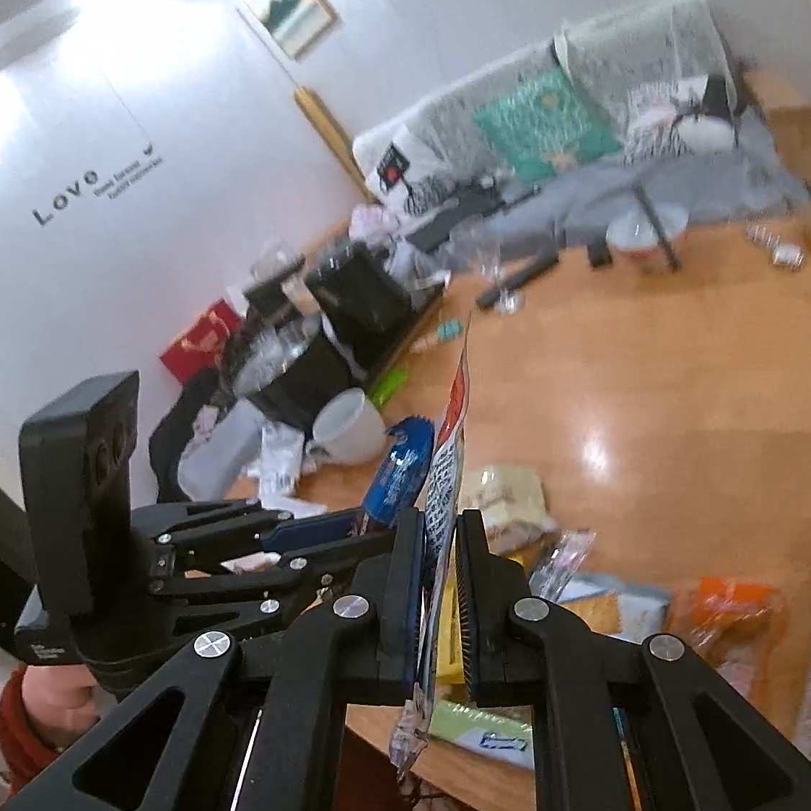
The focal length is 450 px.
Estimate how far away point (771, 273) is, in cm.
38.4
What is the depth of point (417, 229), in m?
1.644
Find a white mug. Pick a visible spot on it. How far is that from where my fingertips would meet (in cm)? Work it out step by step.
Where the fingertips would meet: pixel (434, 532), depth ≈ 12.9 cm
White mug: pixel (350, 434), depth ≈ 51.0 cm
Forward = object depth − fingertip depth = 51.0 − 12.9 = 38.1 cm
Right of the fingertips ≈ -9.4 cm
Down from the fingertips ≈ -0.8 cm
Straight-line distance = √(forward² + right² + down²) = √(38.1² + (-9.4)² + (-0.8)²) = 39.3 cm
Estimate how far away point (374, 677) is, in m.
0.067
